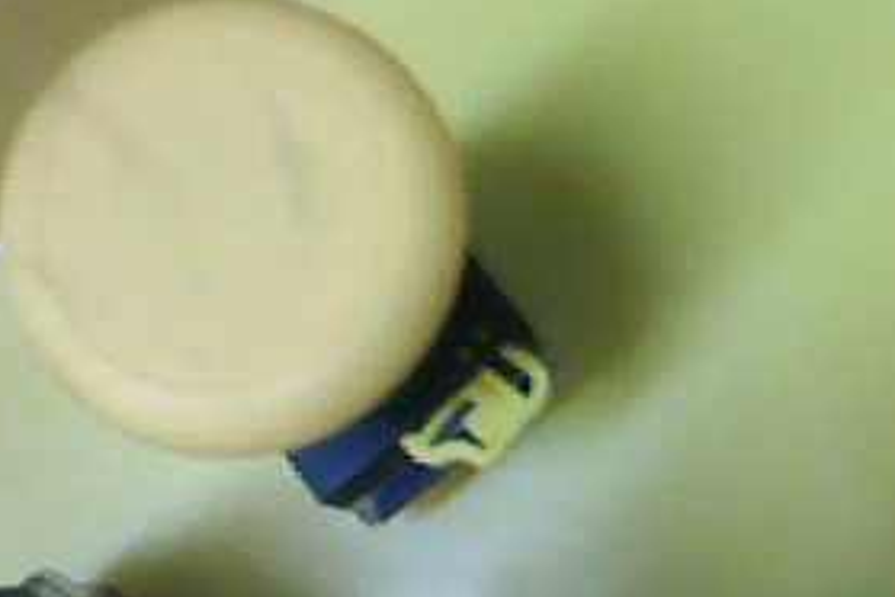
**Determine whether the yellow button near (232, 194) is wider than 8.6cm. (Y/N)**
N.

